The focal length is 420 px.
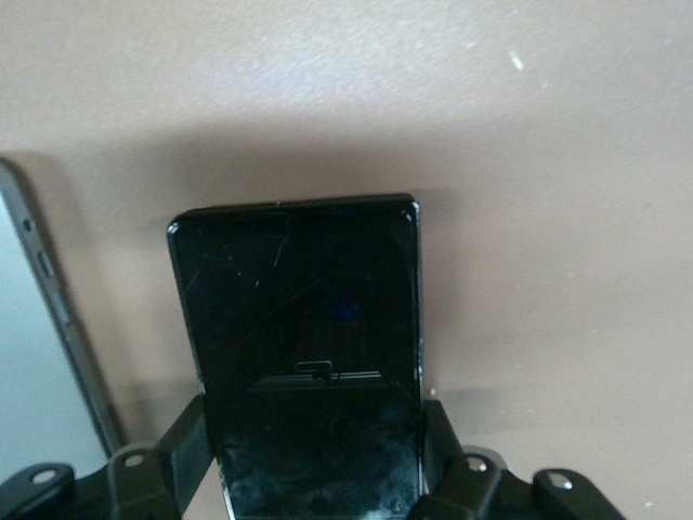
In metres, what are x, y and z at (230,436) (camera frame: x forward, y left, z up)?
(0.134, 0.038, -0.056)

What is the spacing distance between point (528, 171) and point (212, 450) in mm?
135

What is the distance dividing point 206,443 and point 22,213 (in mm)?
91

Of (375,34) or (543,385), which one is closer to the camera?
(375,34)

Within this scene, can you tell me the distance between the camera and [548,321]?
13.9 cm

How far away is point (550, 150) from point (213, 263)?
0.102 metres

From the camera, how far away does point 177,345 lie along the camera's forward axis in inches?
5.49

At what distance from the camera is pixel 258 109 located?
11.7 centimetres

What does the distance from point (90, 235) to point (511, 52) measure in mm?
134

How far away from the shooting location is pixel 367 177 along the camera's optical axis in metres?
0.123

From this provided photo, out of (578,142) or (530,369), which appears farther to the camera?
(530,369)

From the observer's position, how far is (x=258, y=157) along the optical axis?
0.397 ft

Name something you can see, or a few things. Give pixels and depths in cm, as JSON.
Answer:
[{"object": "black glossy phone", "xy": [297, 315], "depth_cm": 12.2}]

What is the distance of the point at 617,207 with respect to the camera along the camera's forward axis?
0.418 feet

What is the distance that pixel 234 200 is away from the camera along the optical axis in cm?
12.5

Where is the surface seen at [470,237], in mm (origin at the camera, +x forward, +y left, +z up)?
(130, -38, 7)

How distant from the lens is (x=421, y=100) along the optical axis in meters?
0.117
